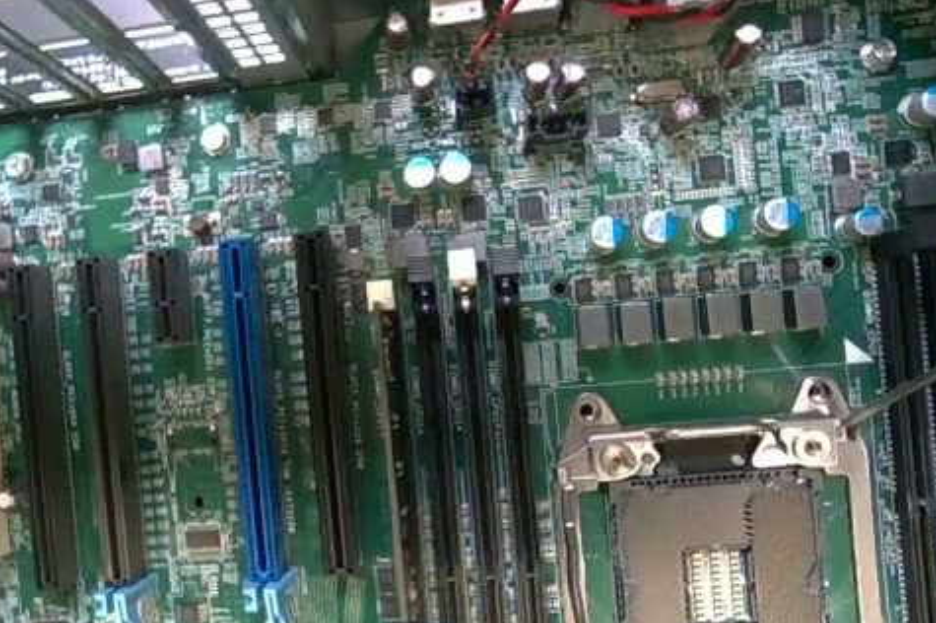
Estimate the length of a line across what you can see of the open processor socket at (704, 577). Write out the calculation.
Actual size ~ 7.5 cm
Opposite edges: (574, 587), (877, 566)
Size in the image = sqrt((877 - 574)**2 + (587 - 566)**2) = 304 px
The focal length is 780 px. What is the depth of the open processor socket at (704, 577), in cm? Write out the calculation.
Distance = focal length * actual size / size in the image = 780 * 7.5 / 304 = 19.2 cm
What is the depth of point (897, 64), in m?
0.191
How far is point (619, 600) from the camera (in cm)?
20.0
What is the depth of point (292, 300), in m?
0.213
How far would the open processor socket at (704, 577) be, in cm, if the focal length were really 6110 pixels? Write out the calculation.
Distance = focal length * actual size / size in the image = 6110 * 7.5 / 304 = 150.7 cm
